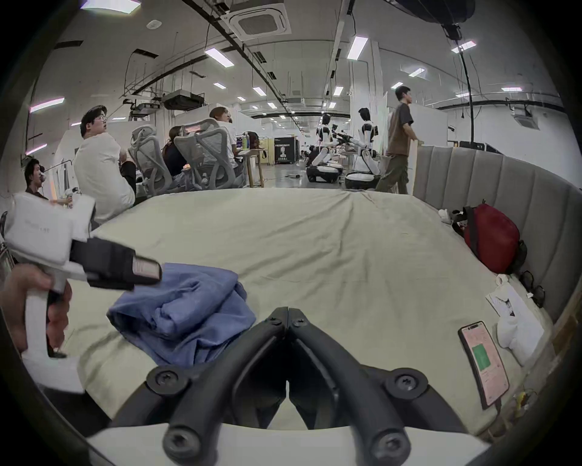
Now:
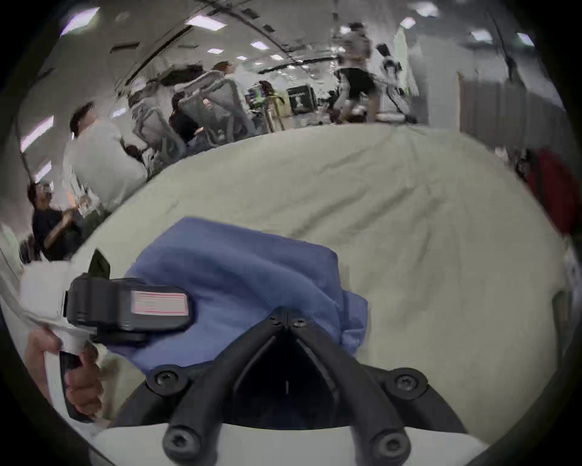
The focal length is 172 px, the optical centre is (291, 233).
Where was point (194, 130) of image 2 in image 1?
[182, 166]
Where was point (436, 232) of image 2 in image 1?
[329, 281]
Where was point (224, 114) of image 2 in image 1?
[211, 159]
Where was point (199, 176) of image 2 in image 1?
[181, 218]
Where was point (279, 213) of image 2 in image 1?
[232, 260]
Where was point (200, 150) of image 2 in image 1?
[183, 188]
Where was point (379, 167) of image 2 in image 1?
[312, 233]
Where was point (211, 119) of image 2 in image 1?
[199, 161]
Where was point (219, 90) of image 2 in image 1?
[211, 137]
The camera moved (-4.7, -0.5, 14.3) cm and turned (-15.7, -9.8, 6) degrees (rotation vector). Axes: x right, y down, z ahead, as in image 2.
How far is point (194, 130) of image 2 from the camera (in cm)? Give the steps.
Match in image 1: (182, 166)
Lens distortion: too large to triangulate
Depth ≈ 134.3 cm
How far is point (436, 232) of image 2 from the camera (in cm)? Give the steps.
Match in image 1: (329, 281)
Lens distortion: too large to triangulate
Depth ≈ 16.0 cm
